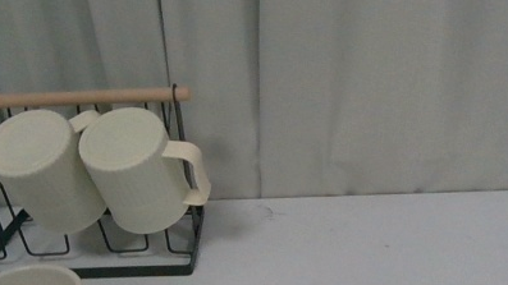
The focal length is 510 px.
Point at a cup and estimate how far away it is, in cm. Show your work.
Pixel: (131, 156)
Edge pixels: (115, 110), (176, 220)
Apparent size = sqrt((176 - 115)**2 + (220 - 110)**2) = 126 px
Real size ~ 11.5 cm
Depth = focal length * real size / apparent size = 510 * 11.5 / 126 = 46.5 cm
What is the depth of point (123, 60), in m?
0.518
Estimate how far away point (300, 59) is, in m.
0.532
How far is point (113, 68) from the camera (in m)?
0.523
